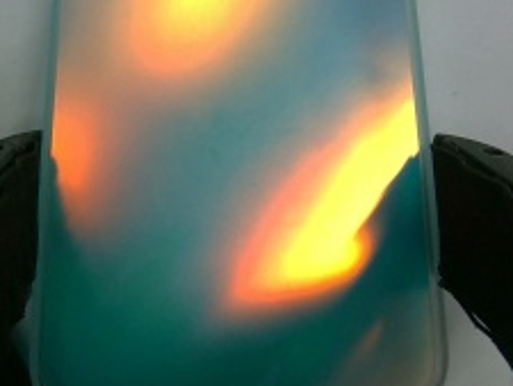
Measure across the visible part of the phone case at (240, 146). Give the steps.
Actual size ≈ 7.0 cm
Opposite edges: (44, 146), (427, 146)
Apparent size = 427 − 44 = 383 px
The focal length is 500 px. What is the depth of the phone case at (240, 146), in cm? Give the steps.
Depth = focal length × actual size ÷ apparent size = 500 × 7.0 ÷ 383 = 9.1 cm
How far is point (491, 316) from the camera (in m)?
0.075
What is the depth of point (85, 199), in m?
0.090
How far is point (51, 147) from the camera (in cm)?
9.2
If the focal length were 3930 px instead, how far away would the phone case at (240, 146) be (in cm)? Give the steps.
Depth = focal length × actual size ÷ apparent size = 3930 × 7.0 ÷ 383 = 71.8 cm
